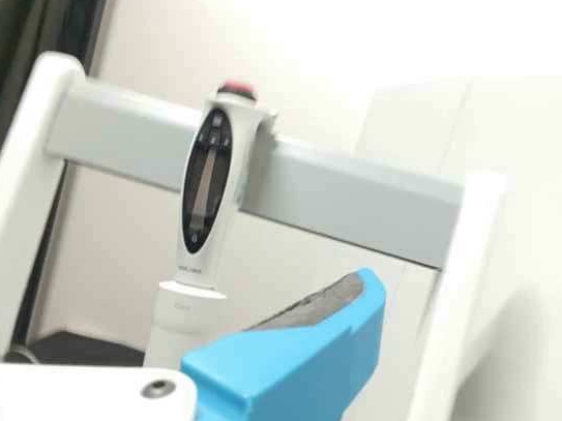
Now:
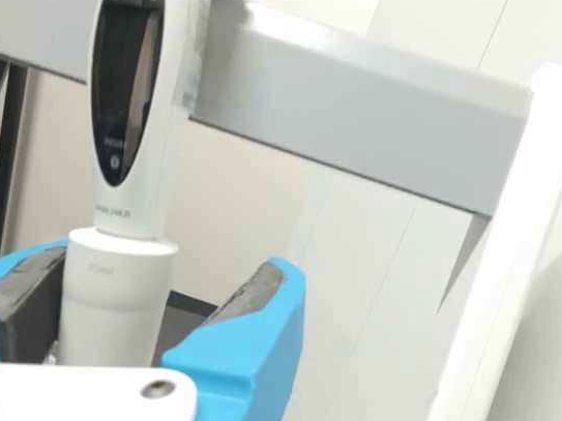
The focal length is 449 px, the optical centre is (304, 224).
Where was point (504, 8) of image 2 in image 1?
[457, 123]
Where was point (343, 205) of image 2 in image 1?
[347, 271]
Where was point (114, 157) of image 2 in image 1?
[194, 235]
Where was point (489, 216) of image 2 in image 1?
[440, 269]
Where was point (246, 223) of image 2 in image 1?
[261, 296]
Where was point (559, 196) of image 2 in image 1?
[485, 254]
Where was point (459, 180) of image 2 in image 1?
[419, 245]
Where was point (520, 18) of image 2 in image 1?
[467, 130]
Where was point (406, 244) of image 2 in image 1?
[398, 300]
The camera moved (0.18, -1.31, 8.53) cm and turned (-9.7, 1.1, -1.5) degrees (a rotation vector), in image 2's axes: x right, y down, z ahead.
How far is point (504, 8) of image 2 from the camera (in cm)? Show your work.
In image 1: (457, 123)
Lens distortion: small
With the camera's turn undone = (457, 123) rotated by (9.7, -1.1, 1.5) degrees = (459, 44)
Shift in x = 459 - 504 = -45 px
Pixels from centre = 459 - 304 = 155 px
Depth = (focal length * move right - pixels from centre * move ahead) / shift = (449 * 0.18 - 155 * 8.53) / (-45) = (80.82 - 1322.15) / (-45) = -1241.33 / (-45) = 27.6 cm
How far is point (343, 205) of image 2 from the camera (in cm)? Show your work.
In image 1: (347, 271)
Lens distortion: small
With the camera's turn undone = (347, 271) rotated by (9.7, -1.1, 1.5) degrees = (338, 196)
Shift in y = 196 - 205 = -9 px, too small to triangulate
Depth: about 40.8 cm
